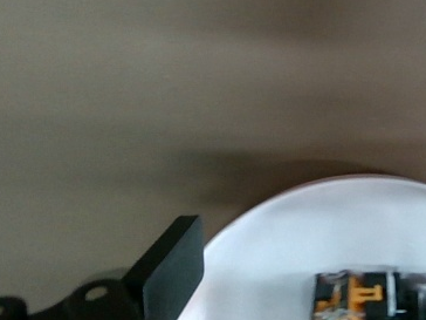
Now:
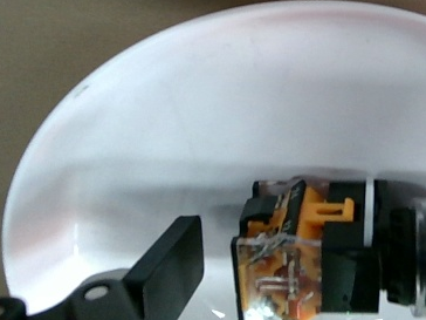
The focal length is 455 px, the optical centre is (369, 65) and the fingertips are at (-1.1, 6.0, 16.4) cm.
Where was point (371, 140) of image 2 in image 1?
[388, 245]
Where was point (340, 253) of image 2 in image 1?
out of view
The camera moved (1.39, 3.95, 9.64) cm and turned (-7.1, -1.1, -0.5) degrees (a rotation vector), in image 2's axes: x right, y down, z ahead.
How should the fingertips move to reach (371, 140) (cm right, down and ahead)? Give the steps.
Match in image 1: (388, 245)
Lens distortion: small
Without the rotation = (388, 245) rotated by (7.1, 1.1, 0.5) degrees = (395, 183)
Parallax in y = 183 − 140 = 43 px
Pixels from centre = 183 − 65 = 118 px
Depth = (focal length × move down − pixels from centre × move ahead) ÷ parallax = (455 × 3.95 − 118 × 9.64) ÷ 43 = (1797.25 − 1137.52) ÷ 43 = 659.73 ÷ 43 = 15.3 cm
Right of the camera = (x − centre x) × depth ÷ focal length = (371 − 369) × 15.3 ÷ 455 = 0.1 cm
Down from the camera = (y − centre y) × depth ÷ focal length = (140 − 65) × 15.3 ÷ 455 = 2.5 cm
Offset = (right, down, depth) − fingertips = (0.1, 2.5, 15.3) − (-1.1, 6.0, 16.4) = (1.2, -3.5, -1.1) cm
Is that point where the fingertips would close? no
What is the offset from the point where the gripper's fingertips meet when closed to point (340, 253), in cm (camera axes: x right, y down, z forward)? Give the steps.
Match in image 1: out of view, so can't triangulate
Estimated depth ≈ 12.3 cm
Right of the camera = (x − centre x) × depth ÷ focal length = (340 − 369) × 12.3 ÷ 455 = -0.8 cm
Down from the camera = (y − centre y) × depth ÷ focal length = (253 − 65) × 12.3 ÷ 455 = 5.1 cm
Offset = (right, down, depth) − fingertips = (-0.8, 5.1, 12.3) − (-1.1, 6.0, 16.4) = (0.3, -0.9, -4.1) cm
Is that point where the fingertips would close? maybe
